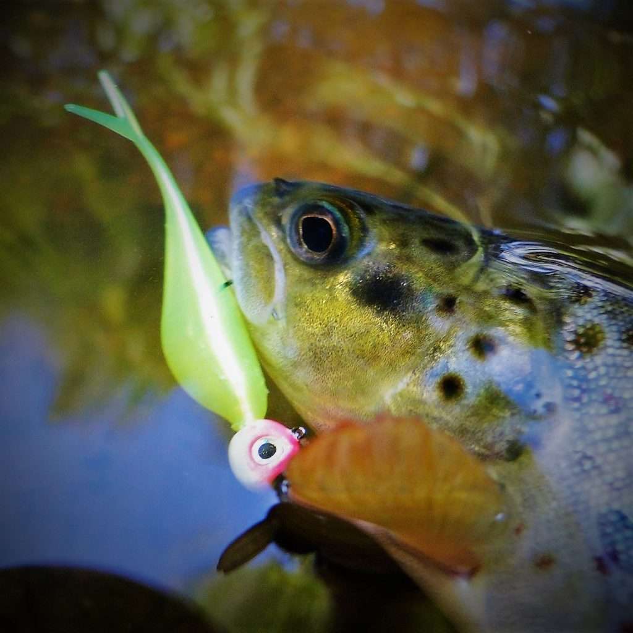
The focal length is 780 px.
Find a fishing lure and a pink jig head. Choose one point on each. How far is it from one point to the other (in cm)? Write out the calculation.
Fishing lure: at (204, 320), depth ≈ 10.2 cm
Pink jig head: at (262, 451), depth ≈ 10.0 cm
Difference across the image ≈ 1.8 cm
Depth difference = 10.2 - 10.0 = 0.2 cm
Distance = sqrt(difference across the image^2 + depth difference^2) = sqrt(1.8^2 + 0.2^2) = 1.8 cm
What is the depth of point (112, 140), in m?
0.128
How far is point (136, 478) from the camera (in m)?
0.103
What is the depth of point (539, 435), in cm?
9.2
